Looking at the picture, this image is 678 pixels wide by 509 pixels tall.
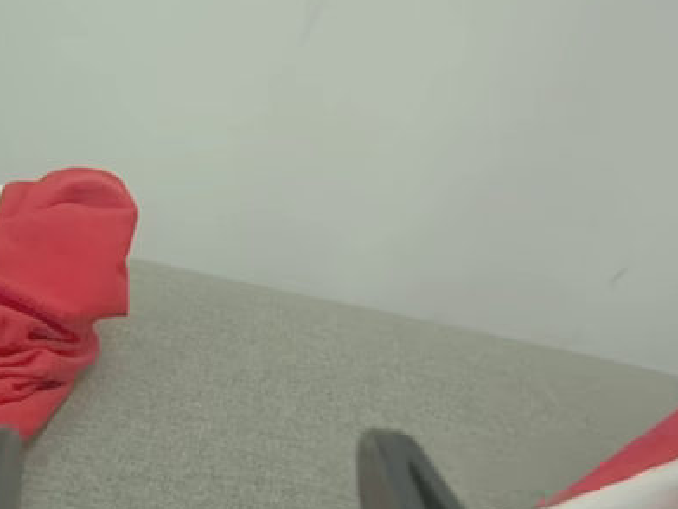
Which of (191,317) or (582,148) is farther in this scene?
(582,148)

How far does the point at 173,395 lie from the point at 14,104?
1.234ft

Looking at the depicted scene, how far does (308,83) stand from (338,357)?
0.28 metres

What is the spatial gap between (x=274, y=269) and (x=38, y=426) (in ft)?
1.26

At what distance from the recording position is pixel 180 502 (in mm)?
275

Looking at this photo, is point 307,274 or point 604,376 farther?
point 307,274

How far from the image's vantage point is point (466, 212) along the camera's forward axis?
66.3 cm

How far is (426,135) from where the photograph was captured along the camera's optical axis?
0.64 m

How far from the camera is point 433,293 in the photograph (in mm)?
682

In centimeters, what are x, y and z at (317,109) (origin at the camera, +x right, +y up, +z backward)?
(-1.8, 10.0, -63.5)

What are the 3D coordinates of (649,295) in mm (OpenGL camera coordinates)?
(227, -34, -688)

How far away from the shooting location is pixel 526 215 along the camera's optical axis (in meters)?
0.67

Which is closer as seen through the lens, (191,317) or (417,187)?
(191,317)

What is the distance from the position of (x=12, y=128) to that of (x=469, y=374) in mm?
401

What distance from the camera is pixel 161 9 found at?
61.1 centimetres

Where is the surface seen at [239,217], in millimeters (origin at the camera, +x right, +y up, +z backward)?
(-76, 29, -655)

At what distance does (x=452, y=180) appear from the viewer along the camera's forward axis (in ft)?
2.15

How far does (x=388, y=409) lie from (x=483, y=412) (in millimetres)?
46

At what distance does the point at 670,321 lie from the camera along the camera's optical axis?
2.278 ft

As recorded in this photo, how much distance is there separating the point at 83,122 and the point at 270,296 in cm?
25.7

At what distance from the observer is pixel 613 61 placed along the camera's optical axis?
636 millimetres
